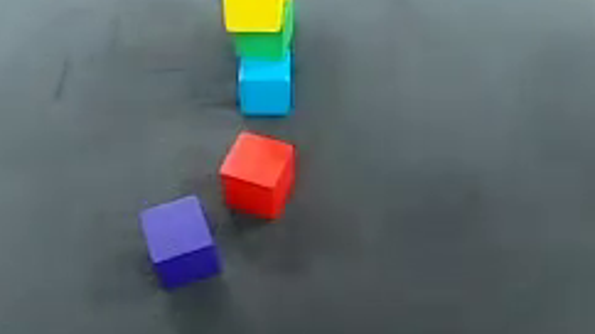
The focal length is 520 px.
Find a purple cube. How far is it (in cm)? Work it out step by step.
Pixel: (175, 227)
Opposite edges: (167, 205), (193, 282)
Size in the image = √((193 - 167)² + (282 - 205)²) = 81 px
Actual size ≈ 4.0 cm
Depth = focal length · actual size / size in the image = 520 · 4.0 / 81 = 25.7 cm
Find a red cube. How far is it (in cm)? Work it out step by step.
Pixel: (256, 168)
Opposite edges: (246, 213), (267, 137)
Size in the image = √((267 - 246)² + (213 - 137)²) = 79 px
Actual size ≈ 4.2 cm
Depth = focal length · actual size / size in the image = 520 · 4.2 / 79 = 27.6 cm
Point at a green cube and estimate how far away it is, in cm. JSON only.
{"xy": [256, 45], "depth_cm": 29.2}
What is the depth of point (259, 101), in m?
0.311
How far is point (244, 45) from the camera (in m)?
0.293
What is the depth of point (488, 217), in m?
0.285
